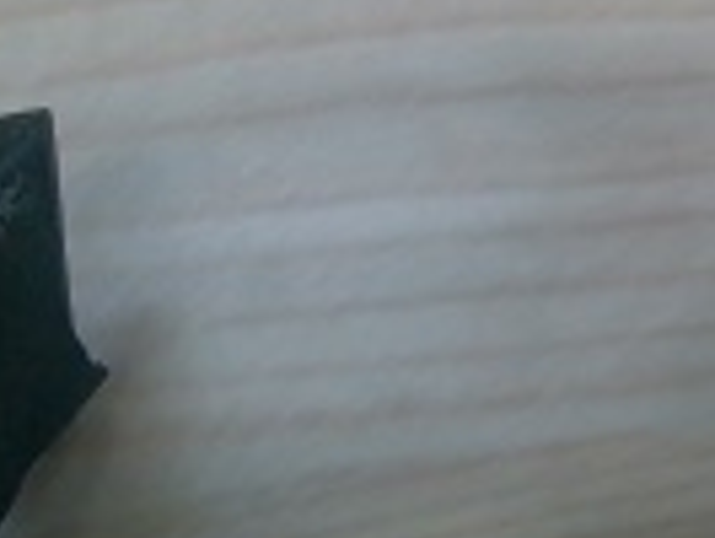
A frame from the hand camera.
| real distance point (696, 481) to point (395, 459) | 2.7 centimetres |
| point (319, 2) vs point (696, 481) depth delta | 2.1 centimetres |
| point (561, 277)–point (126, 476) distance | 4.4 centimetres |
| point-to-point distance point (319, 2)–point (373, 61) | 1.0 centimetres |
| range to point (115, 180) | 11.8 centimetres |
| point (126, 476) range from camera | 10.8 centimetres |
